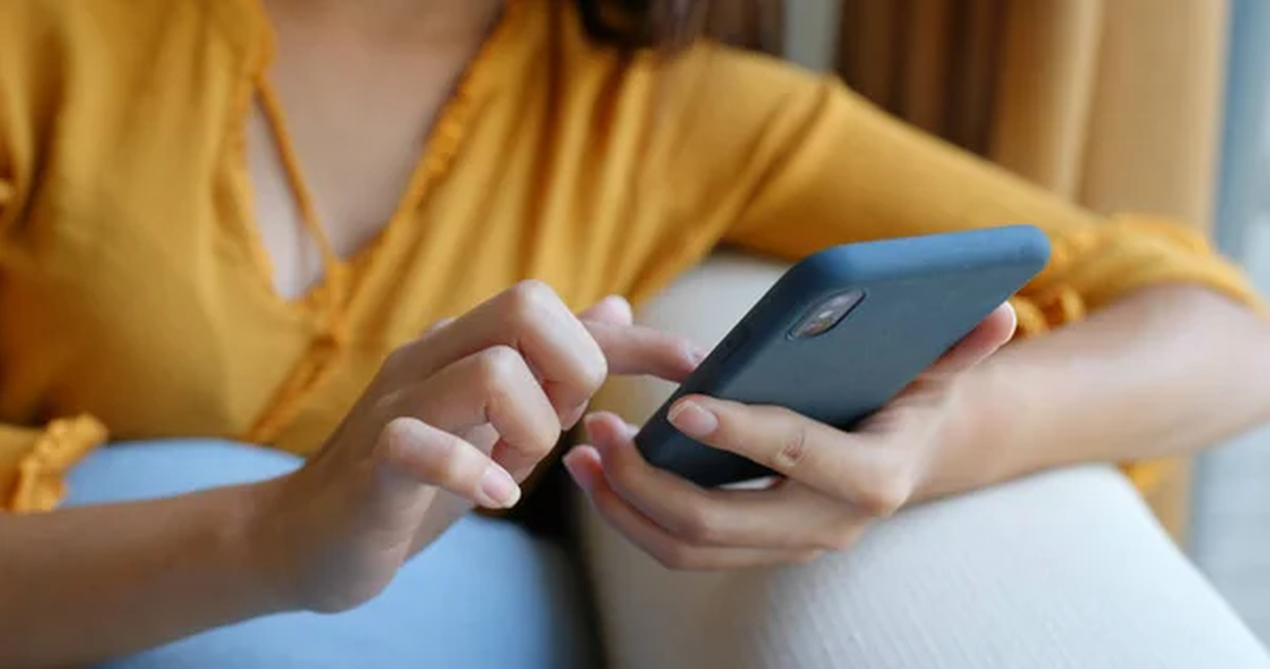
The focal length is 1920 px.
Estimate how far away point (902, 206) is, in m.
0.83
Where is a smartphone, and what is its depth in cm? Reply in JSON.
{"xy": [847, 335], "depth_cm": 57.6}
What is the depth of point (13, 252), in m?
0.74
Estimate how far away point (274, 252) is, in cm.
77.4
